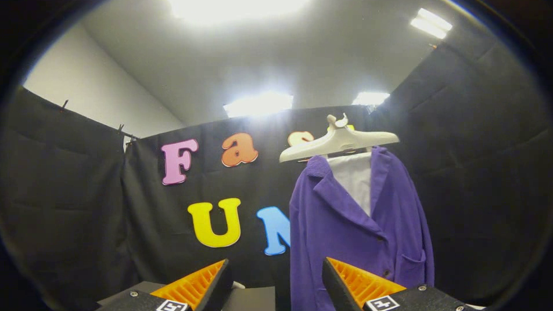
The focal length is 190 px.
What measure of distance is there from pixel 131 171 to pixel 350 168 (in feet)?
4.086

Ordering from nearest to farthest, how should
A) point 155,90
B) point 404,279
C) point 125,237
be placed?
point 404,279, point 125,237, point 155,90

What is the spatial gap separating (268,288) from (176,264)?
688mm

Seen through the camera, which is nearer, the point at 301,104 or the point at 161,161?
the point at 161,161

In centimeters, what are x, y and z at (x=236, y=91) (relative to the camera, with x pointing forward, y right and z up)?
(257.2, -57.0, 106.7)

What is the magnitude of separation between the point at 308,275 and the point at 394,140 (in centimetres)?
53.8

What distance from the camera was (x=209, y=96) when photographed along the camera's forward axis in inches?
99.34

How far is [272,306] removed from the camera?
0.337 metres

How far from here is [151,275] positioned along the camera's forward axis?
0.711 meters

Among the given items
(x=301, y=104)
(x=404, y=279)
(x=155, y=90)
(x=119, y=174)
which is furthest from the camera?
(x=301, y=104)

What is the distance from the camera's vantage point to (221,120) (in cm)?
122.3

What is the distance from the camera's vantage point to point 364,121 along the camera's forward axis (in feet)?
4.695

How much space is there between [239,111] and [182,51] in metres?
1.468

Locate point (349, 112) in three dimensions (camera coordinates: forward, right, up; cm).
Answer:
(144.6, 59.4, 41.5)

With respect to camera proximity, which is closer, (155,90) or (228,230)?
(228,230)

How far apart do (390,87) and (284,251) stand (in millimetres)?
3401

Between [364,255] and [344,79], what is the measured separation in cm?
282.3

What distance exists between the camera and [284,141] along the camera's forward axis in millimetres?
1209

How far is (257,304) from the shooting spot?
35.1 centimetres

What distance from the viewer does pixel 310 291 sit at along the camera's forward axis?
35.9cm

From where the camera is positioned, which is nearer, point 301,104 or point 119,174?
point 119,174

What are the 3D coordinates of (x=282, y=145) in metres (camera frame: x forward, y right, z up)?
(1.190, 0.038, 0.070)

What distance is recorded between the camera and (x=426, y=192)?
0.790 metres
